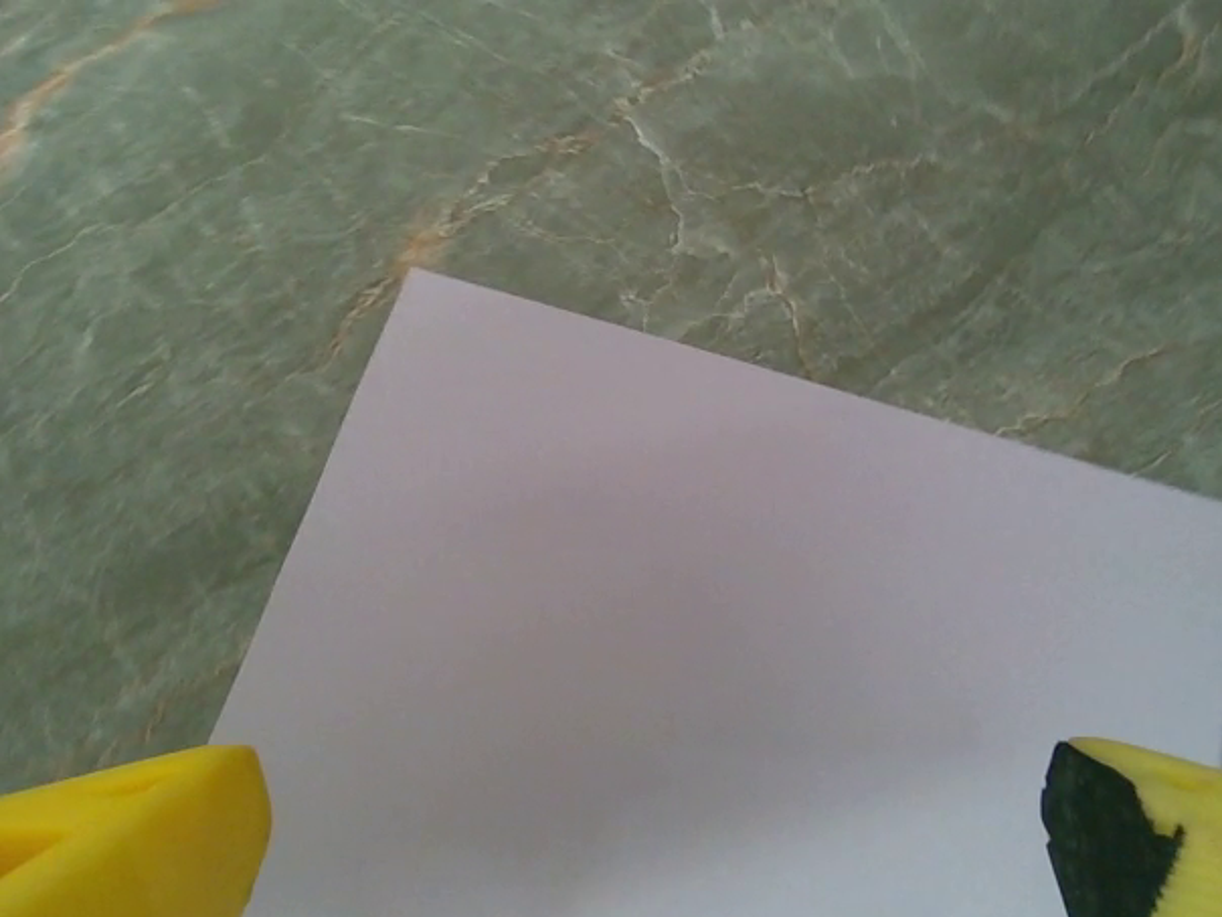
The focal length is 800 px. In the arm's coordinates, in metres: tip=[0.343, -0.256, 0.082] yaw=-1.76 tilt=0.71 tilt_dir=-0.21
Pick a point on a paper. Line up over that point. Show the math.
Paper: pixel (668, 656)
Spot straight below the gripper: (648, 748)
Error right in the image: about 0.004 m
Error up in the image: about 0.018 m
Image right, in the arm's axes = (cos(yaw), sin(yaw)) = (cos(-1.76), sin(-1.76)) = (-0.188, -0.982)
Image up, in the arm's axes = (-sin(yaw), cos(yaw)) = (0.982, -0.188)
Move = error right * image right + error up * image up = 0.004 * (-0.188, -0.982) + 0.018 * (0.982, -0.188) = (0.017, -0.007) m
Goal = tip + move = (0.343, -0.256) + (0.017, -0.007) = (0.360, -0.263) m
Length of the move = sqrt(0.017^2 + (-0.007)^2) = 0.018 m
Lined up to begin with (within 0.02 m)? 0.018 < 0.02, so yes
